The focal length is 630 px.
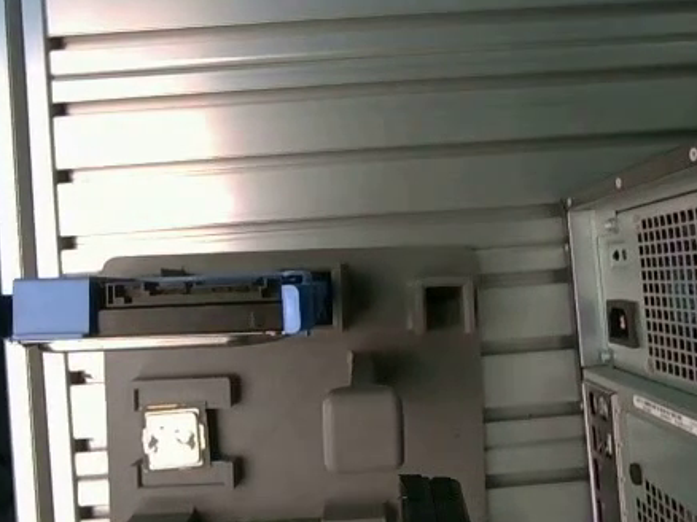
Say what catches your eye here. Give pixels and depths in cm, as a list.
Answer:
- grey fixture plate (400, 373): 36.7 cm
- disk (161, 311): 22.1 cm
- raised grey block (360, 428): 22.7 cm

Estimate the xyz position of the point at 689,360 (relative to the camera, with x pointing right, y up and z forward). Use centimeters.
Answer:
(14.9, -4.3, 26.5)

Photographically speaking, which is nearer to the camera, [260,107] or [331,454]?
[331,454]

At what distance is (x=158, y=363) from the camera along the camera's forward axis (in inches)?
14.64

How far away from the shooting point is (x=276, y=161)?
379 mm

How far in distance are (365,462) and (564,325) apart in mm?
191

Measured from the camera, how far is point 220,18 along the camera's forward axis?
0.381 meters

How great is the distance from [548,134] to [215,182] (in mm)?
201

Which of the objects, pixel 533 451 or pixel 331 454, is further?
pixel 533 451

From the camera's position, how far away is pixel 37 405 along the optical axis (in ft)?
1.249

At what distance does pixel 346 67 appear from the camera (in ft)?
1.241

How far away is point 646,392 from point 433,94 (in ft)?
0.674

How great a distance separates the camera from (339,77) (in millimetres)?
378

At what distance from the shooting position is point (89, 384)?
0.377m

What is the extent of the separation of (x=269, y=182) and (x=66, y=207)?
0.122 metres

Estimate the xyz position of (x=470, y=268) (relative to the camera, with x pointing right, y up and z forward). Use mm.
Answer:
(72, -4, 369)

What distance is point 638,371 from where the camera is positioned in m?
0.315
